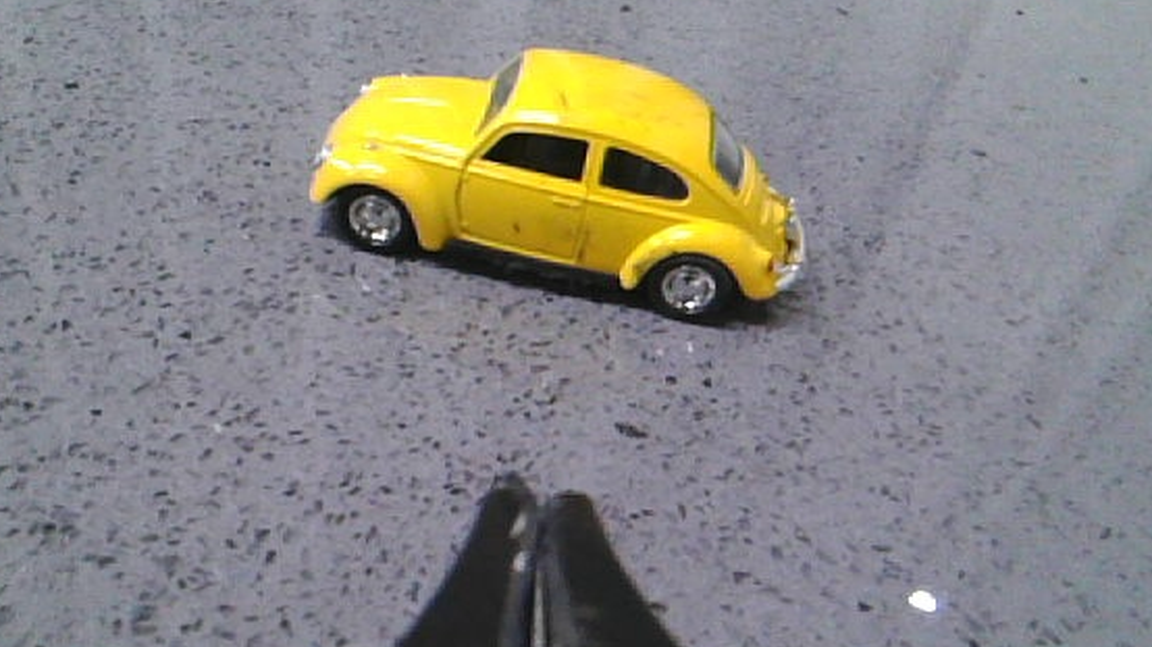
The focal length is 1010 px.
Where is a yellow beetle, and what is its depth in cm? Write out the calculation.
Pixel: (585, 161)
Edge pixels: (337, 120), (799, 222)
Size in pixels = sqrt((799 - 337)**2 + (222 - 120)**2) = 473 px
Physical size ~ 10.3 cm
Distance from the camera = focal length * physical size / size in pixels = 1010 * 10.3 / 473 = 22.0 cm
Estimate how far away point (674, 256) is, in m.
0.207
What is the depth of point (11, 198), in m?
0.215
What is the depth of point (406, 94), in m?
0.220
